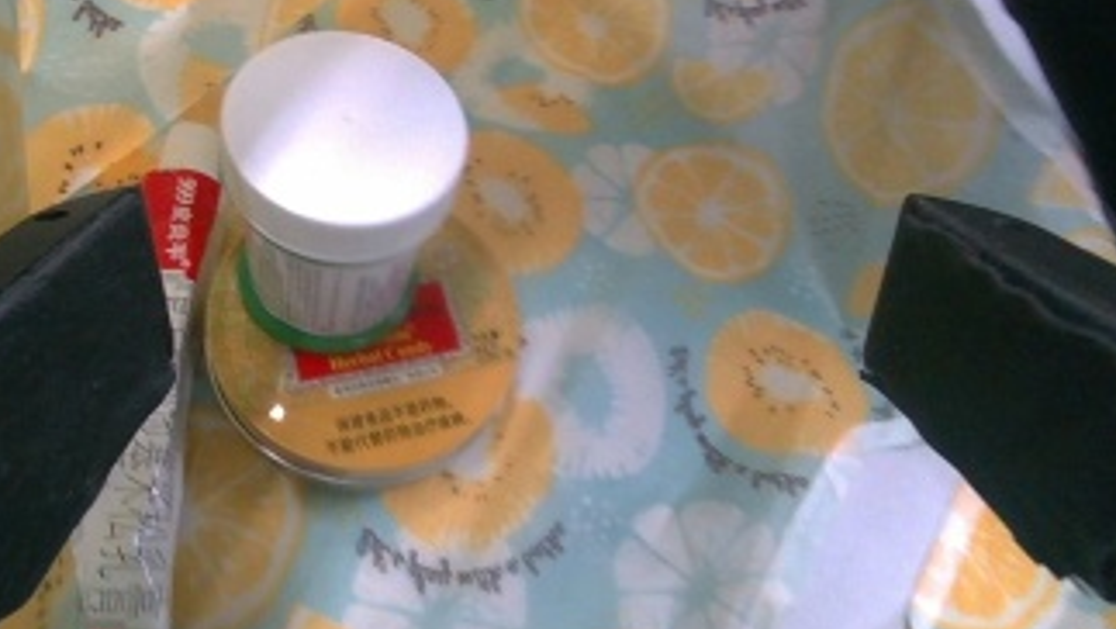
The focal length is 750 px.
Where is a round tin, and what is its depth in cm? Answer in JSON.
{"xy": [374, 409], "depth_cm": 15.8}
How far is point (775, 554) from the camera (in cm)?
18.3
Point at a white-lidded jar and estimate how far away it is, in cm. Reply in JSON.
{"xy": [340, 150], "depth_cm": 12.2}
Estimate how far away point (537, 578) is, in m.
0.170
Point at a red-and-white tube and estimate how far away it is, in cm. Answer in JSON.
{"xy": [139, 513], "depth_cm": 15.3}
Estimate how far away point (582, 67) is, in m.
0.249
